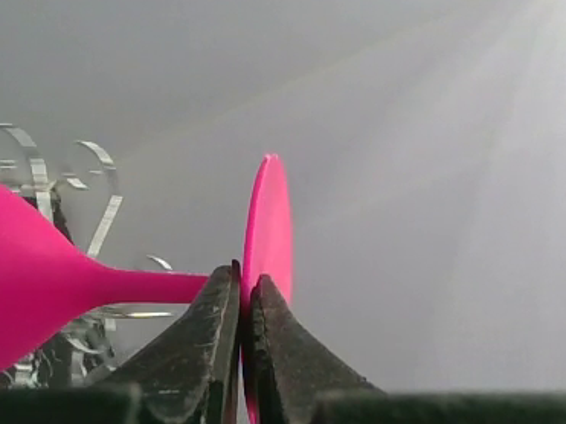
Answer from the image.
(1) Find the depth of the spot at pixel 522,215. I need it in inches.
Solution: 36.8
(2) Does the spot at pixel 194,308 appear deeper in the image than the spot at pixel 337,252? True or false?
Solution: False.
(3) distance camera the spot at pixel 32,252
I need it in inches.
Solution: 5.6
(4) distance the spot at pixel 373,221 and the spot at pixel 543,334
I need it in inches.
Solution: 12.0
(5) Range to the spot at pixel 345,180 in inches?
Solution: 39.5
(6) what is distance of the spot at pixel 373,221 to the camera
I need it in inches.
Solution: 38.8
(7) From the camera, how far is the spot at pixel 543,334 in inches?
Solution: 36.2
